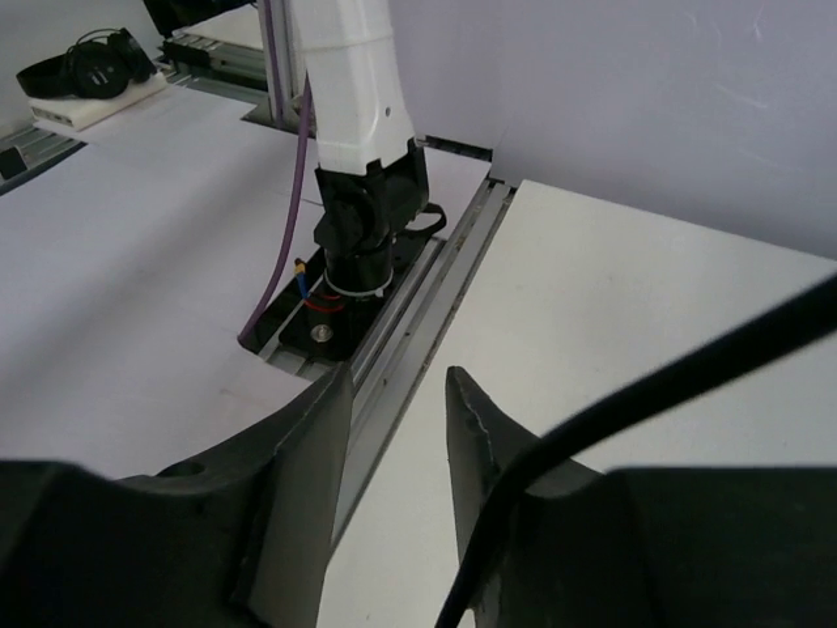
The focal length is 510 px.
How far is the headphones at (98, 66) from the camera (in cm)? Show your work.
True size ~ 15.2 cm
Edges: (38, 98), (139, 45)
Size in the image = sqrt((139 - 38)**2 + (98 - 45)**2) = 114 px
Distance from the camera = focal length * true size / size in the image = 510 * 15.2 / 114 = 68.0 cm
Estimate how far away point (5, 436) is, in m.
0.377
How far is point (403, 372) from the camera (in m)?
0.445
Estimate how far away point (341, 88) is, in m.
0.340
